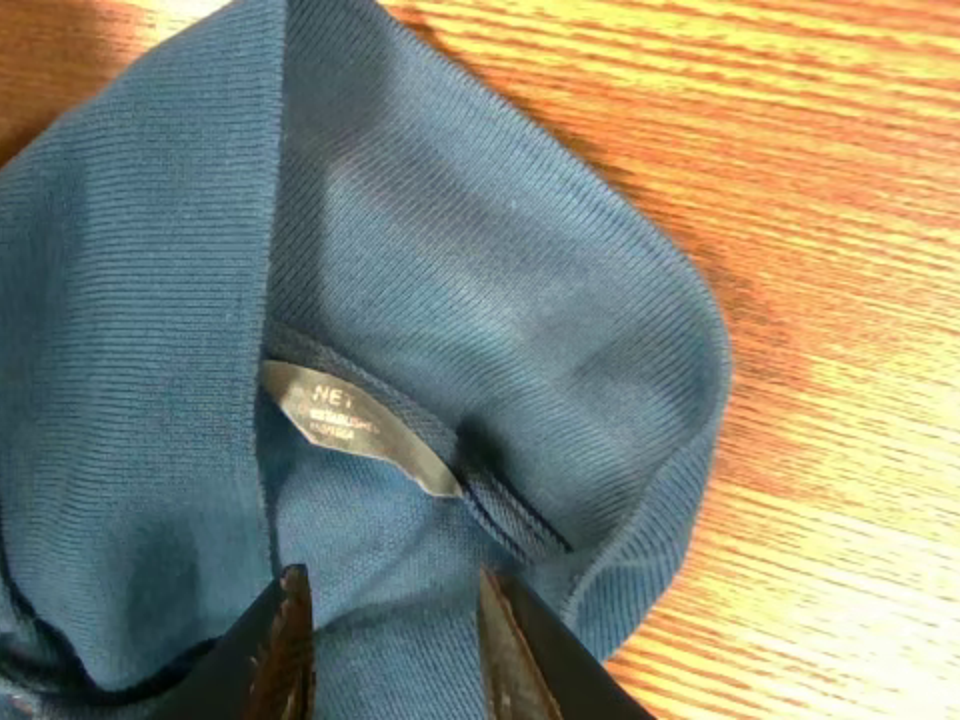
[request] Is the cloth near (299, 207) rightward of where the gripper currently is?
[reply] No
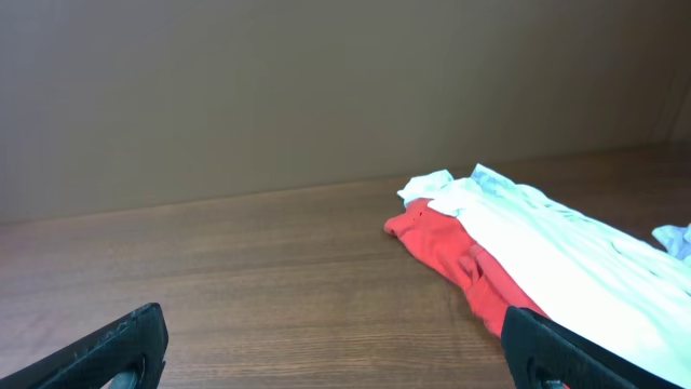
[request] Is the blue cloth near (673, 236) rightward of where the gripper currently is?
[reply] Yes
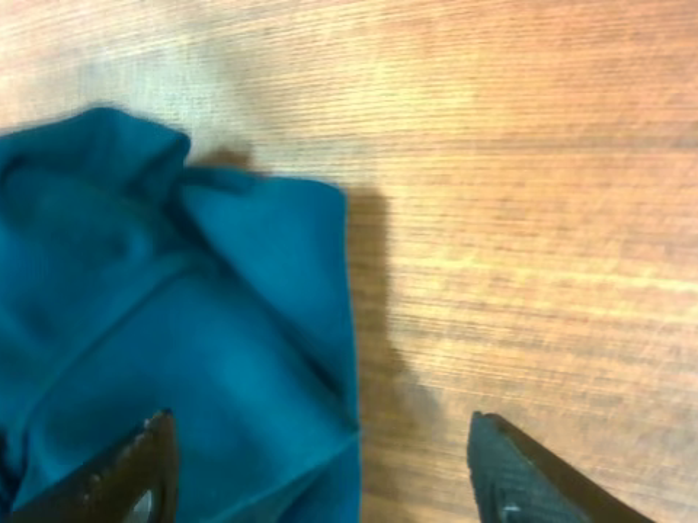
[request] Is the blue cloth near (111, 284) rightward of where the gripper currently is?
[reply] No
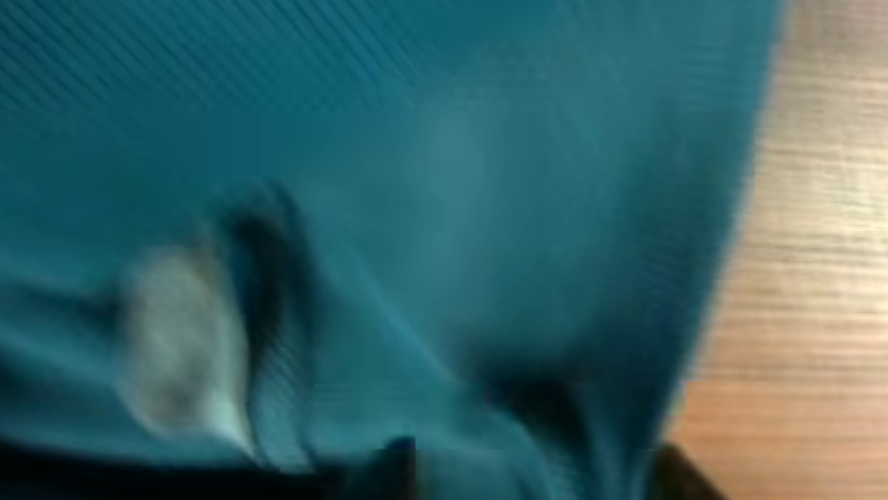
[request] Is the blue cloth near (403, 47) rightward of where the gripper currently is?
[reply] No
